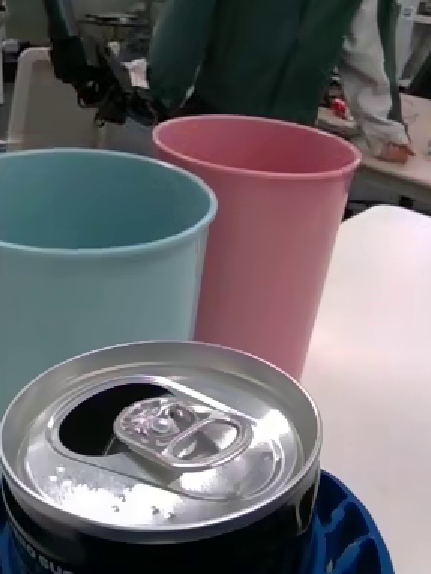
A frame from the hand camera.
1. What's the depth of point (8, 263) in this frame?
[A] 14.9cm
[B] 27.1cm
[B]
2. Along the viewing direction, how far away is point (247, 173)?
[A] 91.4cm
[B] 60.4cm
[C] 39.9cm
[C]
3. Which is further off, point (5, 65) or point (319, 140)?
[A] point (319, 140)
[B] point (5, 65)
[B]
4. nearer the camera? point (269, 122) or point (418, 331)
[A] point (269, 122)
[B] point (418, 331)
[A]
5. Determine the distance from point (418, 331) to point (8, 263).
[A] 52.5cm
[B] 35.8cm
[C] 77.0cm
[A]
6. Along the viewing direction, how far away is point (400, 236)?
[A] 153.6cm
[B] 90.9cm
[B]
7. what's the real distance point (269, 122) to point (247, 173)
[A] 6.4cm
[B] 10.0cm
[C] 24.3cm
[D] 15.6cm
[D]
